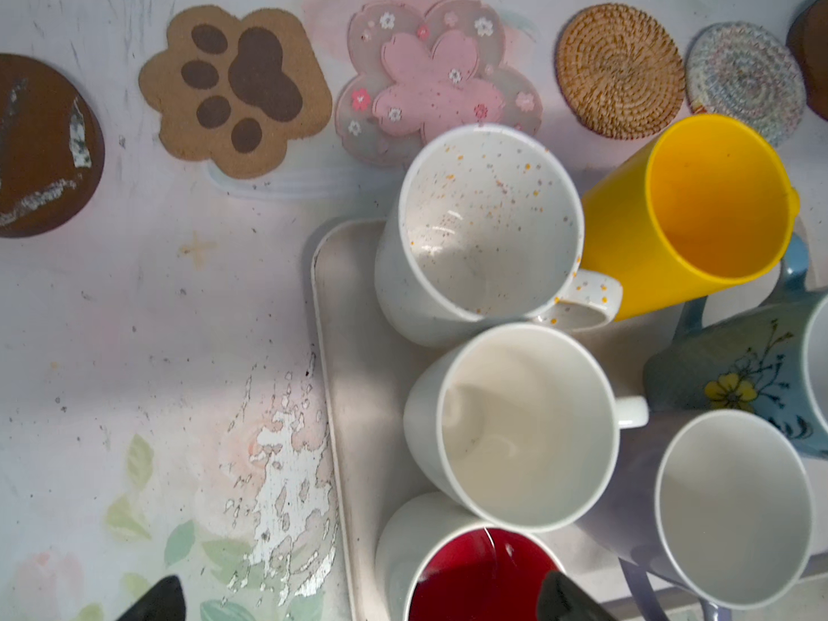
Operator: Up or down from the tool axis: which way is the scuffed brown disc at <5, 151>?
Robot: Up
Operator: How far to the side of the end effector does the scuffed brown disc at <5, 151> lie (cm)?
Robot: Left: 21.9 cm
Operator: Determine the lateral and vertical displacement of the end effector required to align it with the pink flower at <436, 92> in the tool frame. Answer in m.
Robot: Right: 0.054 m; up: 0.125 m
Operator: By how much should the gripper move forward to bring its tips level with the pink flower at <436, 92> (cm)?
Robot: 27.1 cm
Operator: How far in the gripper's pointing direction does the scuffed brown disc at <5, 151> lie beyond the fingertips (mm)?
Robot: 201 mm
